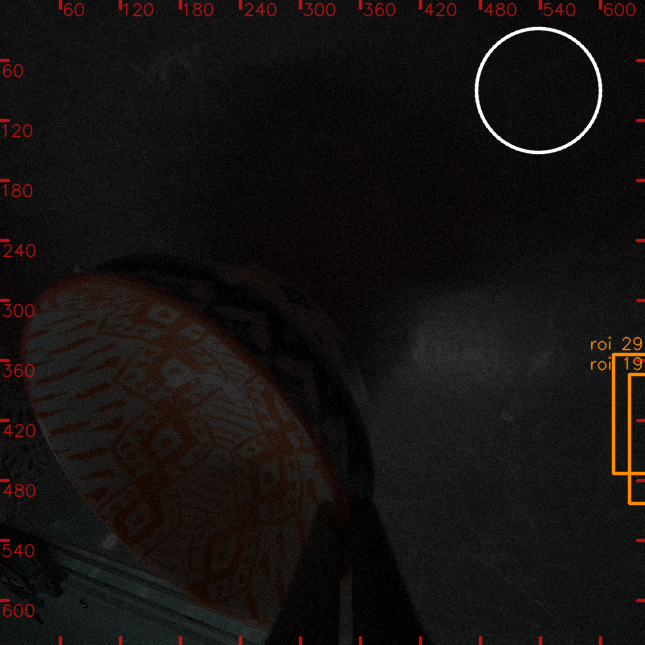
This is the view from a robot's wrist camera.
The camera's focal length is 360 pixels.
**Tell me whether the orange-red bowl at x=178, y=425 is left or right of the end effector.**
left

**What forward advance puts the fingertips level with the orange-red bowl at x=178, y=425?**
about 0.06 m

